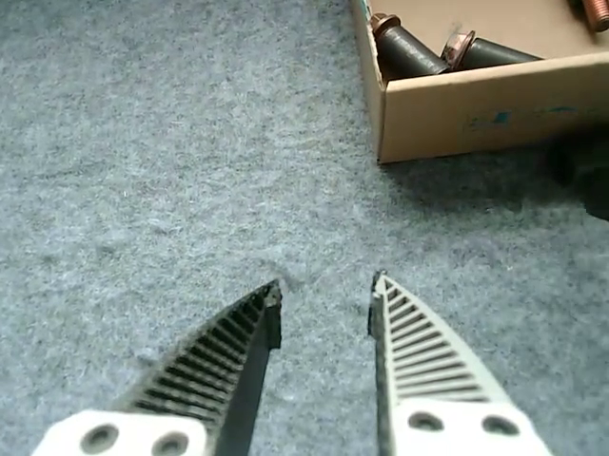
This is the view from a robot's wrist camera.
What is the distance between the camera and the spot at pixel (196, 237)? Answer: 0.190 meters.
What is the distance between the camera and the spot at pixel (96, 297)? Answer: 0.185 meters.
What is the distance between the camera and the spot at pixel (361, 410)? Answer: 0.155 meters.
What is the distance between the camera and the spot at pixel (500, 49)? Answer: 0.186 meters.
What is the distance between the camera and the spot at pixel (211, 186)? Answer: 0.199 meters.
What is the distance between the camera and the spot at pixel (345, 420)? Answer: 0.155 meters.
